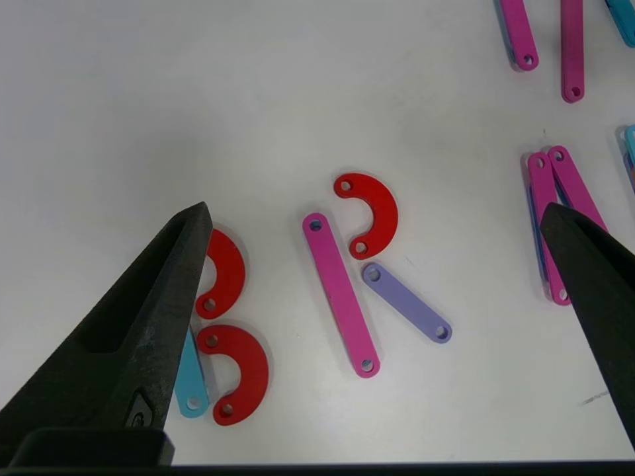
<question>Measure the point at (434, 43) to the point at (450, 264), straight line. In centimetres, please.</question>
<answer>19.2</answer>
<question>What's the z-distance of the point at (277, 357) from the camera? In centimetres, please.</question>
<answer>32.4</answer>
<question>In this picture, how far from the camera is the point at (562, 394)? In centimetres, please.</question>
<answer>34.1</answer>
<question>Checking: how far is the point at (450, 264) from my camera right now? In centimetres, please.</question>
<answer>34.3</answer>
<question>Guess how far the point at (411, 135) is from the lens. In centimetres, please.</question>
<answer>35.2</answer>
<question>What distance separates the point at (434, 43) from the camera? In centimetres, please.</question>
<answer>36.2</answer>
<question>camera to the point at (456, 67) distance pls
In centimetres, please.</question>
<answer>36.2</answer>
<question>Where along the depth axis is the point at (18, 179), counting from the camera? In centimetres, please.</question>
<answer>32.2</answer>
